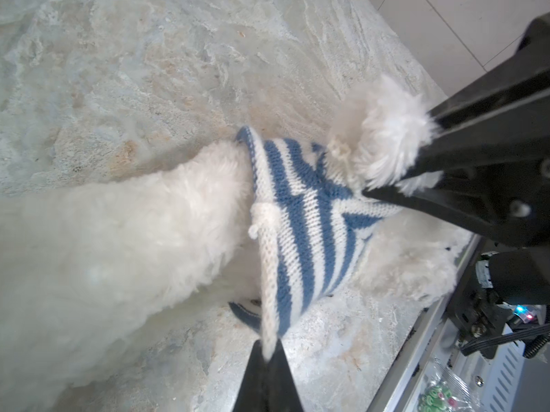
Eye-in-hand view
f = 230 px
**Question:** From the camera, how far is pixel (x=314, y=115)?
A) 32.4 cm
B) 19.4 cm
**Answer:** A

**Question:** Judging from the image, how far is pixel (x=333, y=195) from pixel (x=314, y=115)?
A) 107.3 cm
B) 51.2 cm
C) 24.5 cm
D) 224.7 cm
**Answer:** C

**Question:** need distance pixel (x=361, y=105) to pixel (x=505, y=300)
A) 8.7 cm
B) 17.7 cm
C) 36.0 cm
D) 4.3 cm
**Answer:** C

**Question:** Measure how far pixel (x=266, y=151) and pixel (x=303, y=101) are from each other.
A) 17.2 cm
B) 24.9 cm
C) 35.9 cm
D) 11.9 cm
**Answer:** B

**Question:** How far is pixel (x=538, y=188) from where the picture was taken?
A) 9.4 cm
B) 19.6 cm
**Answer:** A

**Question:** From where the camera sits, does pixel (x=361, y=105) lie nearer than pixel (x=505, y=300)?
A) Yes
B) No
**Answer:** A

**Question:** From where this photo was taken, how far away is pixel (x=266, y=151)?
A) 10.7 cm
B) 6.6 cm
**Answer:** A

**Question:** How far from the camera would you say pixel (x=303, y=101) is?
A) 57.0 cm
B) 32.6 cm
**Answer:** B

